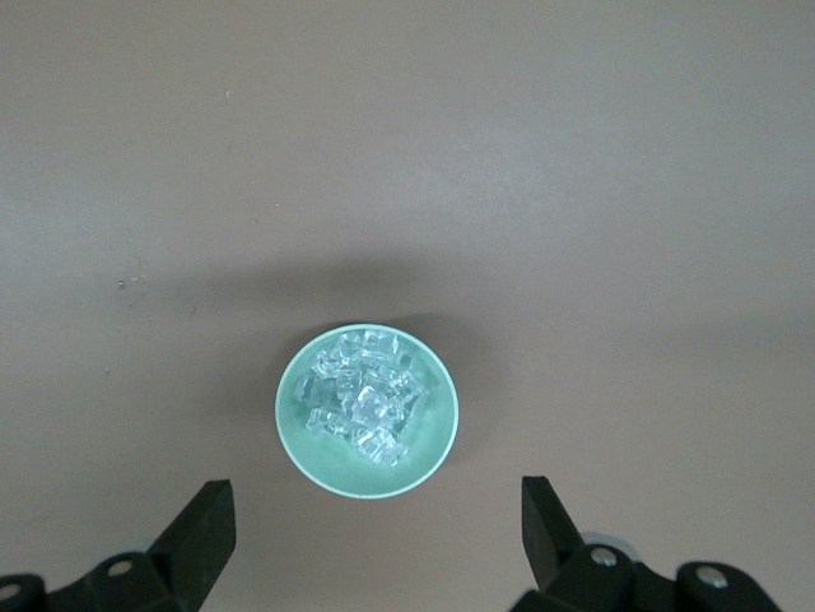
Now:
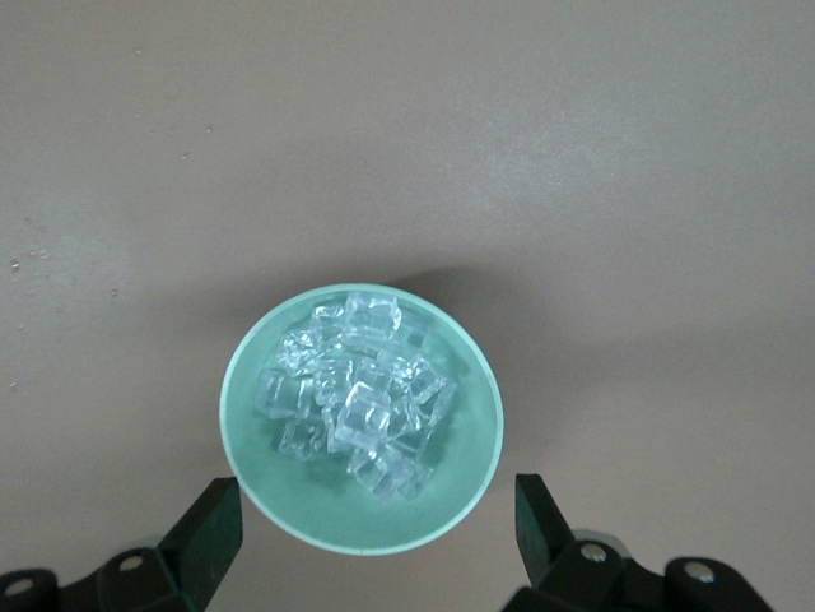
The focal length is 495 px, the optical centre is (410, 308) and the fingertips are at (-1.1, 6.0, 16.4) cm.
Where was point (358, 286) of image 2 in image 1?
[372, 326]
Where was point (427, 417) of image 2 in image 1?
[408, 412]
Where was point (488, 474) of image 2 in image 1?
[445, 451]
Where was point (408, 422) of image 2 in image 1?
[396, 414]
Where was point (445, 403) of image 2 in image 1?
[420, 403]
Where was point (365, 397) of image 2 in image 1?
[372, 396]
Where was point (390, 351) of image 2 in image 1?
[388, 366]
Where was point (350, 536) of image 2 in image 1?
[353, 486]
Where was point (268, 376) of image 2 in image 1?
[304, 378]
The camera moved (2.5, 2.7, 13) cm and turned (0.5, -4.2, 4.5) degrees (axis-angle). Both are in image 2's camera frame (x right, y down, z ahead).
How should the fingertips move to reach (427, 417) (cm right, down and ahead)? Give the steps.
Match in image 1: (408, 412)
Lens distortion: small
With the camera's turn undone = (408, 412) rotated by (-0.5, 4.2, -4.5) degrees = (453, 415)
Shift in x = 453 - 427 = 26 px
Pixels from centre = 453 - 410 = 43 px
Depth = (focal length * move right - pixels from centre * move ahead) / shift = (495 * 2.5 - 43 * 13) / 26 = (1237.5 - 559) / 26 = 678.5 / 26 = 26.1 cm
Right of the camera = (x - centre x) * depth / focal length = (427 - 410) * 26.1 / 495 = 0.9 cm
Down from the camera = (y - centre y) * depth / focal length = (417 - 308) * 26.1 / 495 = 5.7 cm
Offset = (right, down, depth) - fingertips = (0.9, 5.7, 26.1) - (-1.1, 6.0, 16.4) = (2.0, -0.3, 9.7) cm
If I closed now, would that point be between the fingertips? no
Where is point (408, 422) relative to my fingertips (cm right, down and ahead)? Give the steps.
Match in image 1: (396, 414)
Lens distortion: small
With the camera's turn undone = (396, 414) rotated by (-0.5, 4.2, -4.5) degrees = (441, 418)
Shift in x = 441 - 408 = 33 px
Pixels from centre = 441 - 410 = 31 px
Depth = (focal length * move right - pixels from centre * move ahead) / shift = (495 * 2.5 - 31 * 13) / 33 = (1237.5 - 403) / 33 = 834.5 / 33 = 25.3 cm
Right of the camera = (x - centre x) * depth / focal length = (408 - 410) * 25.3 / 495 = -0.1 cm
Down from the camera = (y - centre y) * depth / focal length = (422 - 308) * 25.3 / 495 = 5.8 cm
Offset = (right, down, depth) - fingertips = (-0.1, 5.8, 25.3) - (-1.1, 6.0, 16.4) = (1.0, -0.2, 8.9) cm
If I closed now, would that point be between the fingertips? no
